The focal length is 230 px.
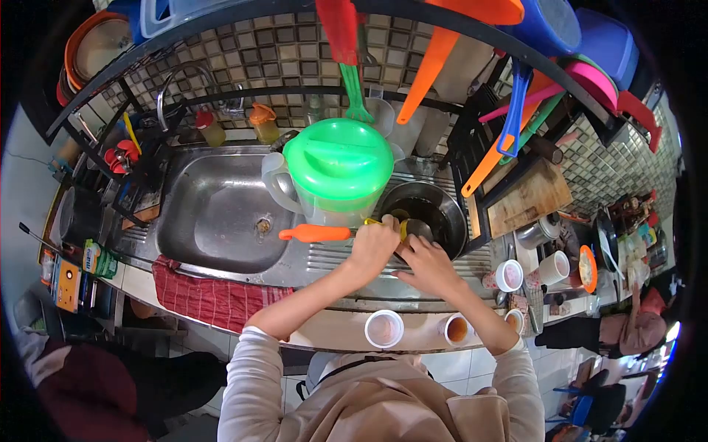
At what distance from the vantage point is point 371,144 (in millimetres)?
311

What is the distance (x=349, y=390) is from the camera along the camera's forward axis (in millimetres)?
230

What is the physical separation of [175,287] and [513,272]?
84.8cm

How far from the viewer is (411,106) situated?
21.8 centimetres

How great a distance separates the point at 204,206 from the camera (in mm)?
676

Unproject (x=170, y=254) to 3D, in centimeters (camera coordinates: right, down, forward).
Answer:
(-53.5, 8.3, 53.9)

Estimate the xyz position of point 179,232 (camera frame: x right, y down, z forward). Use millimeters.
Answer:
(-545, 16, 604)

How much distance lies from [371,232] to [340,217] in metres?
0.07

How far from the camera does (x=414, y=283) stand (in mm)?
361

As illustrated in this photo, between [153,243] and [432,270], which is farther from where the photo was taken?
[153,243]

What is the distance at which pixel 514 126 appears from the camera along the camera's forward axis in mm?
134

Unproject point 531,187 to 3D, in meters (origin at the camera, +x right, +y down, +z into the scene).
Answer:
(0.354, -0.077, 0.319)

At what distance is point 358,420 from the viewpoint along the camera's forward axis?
0.17 meters

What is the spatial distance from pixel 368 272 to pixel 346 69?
463 millimetres

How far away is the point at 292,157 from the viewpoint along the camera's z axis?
0.31 meters

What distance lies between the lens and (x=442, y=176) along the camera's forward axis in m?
0.62

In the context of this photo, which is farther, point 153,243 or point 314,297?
point 153,243

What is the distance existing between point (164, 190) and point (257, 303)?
522 mm

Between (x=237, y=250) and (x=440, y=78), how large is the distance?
717 mm

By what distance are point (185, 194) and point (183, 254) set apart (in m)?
0.23
